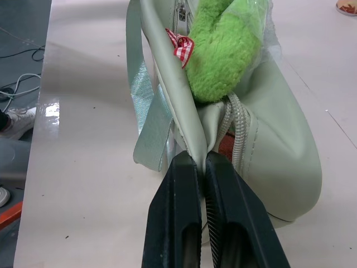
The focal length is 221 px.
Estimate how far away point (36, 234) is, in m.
0.199
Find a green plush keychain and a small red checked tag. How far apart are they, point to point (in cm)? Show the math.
Green plush keychain: pixel (215, 53), depth ≈ 9.6 cm
Small red checked tag: pixel (181, 45), depth ≈ 10.0 cm
Offset across the image ≈ 1.6 cm
Depth offset = 10.0 − 9.6 = 0.4 cm
Total distance = √(offset across the image² + depth offset²) = √(1.6² + 0.4²) = 1.6 cm
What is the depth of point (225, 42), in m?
0.097
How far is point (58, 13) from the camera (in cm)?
40.7
